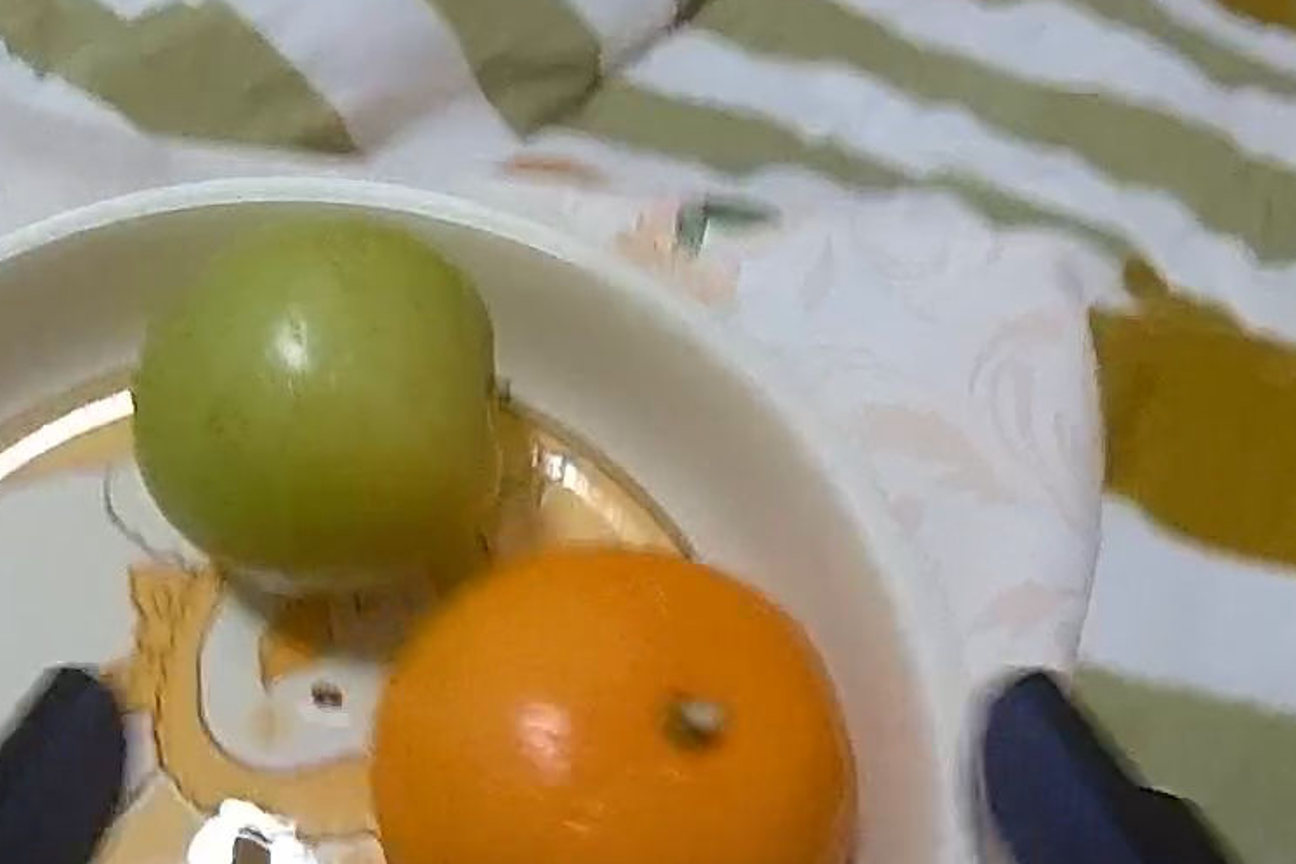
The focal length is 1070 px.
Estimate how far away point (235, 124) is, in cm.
44.0
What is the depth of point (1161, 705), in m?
0.28
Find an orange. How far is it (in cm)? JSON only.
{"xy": [606, 750], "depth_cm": 10.2}
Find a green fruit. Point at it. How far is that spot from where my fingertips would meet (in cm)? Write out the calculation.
Where the fingertips would meet: at (555, 684), depth ≈ 12.9 cm
Green fruit: at (316, 389), depth ≈ 13.4 cm
Forward = object depth - fingertip depth = 13.4 - 12.9 = 0.5 cm
Right of the fingertips ≈ -3.0 cm
Down from the fingertips ≈ -3.7 cm
Distance = √(forward² + right² + down²) = √(0.5² + (-3.0)² + (-3.7)²) = 4.8 cm
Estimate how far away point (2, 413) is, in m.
0.17
